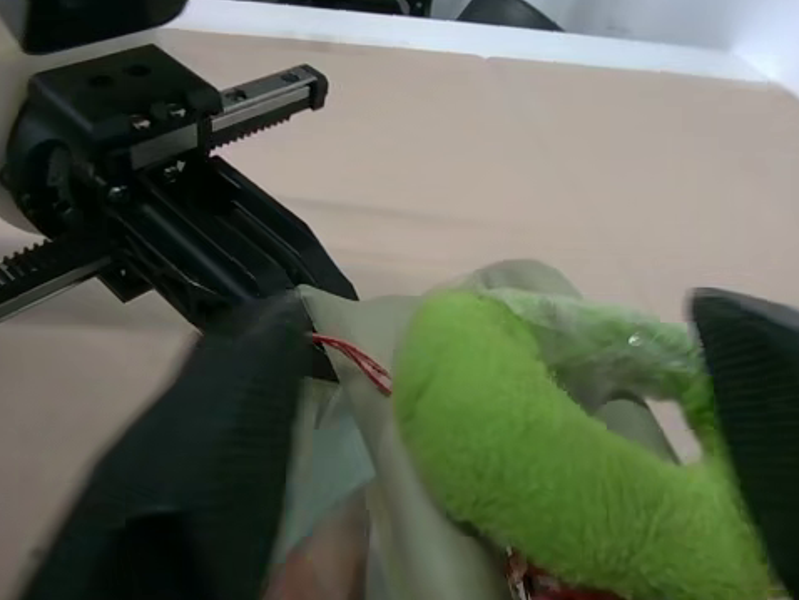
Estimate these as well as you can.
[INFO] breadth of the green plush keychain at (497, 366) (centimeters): 4.8
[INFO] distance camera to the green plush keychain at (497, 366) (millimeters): 94
